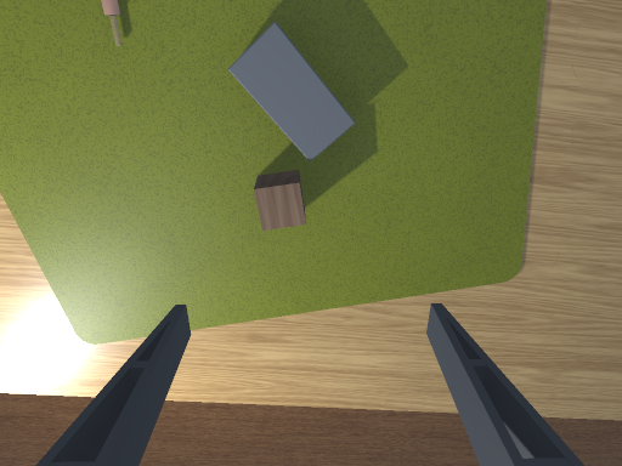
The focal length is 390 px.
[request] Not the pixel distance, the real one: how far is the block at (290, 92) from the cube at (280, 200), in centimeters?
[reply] 7.4
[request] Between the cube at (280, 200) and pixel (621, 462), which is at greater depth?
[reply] pixel (621, 462)
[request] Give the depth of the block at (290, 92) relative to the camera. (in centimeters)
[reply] 25.7
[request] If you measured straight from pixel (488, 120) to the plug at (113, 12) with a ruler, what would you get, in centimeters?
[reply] 26.9
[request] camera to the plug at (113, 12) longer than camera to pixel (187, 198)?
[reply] No.
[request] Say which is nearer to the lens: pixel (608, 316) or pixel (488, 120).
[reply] pixel (488, 120)
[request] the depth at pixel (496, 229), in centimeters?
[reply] 33.3
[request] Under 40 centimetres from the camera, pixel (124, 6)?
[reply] Yes.
